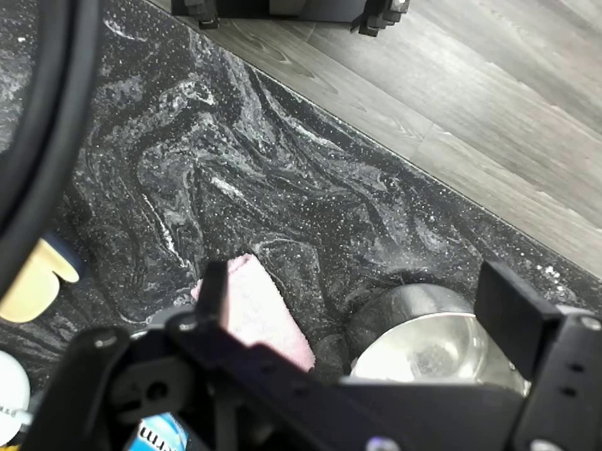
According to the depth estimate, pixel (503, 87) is 148.8 cm from the camera.
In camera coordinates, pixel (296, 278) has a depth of 50.2 cm.
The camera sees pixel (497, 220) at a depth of 50.1 cm.
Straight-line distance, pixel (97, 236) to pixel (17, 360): 18.4 cm.
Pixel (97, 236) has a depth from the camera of 47.0 cm.
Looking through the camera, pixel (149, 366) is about 10.8 cm away.
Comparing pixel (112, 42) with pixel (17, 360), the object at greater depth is pixel (17, 360).
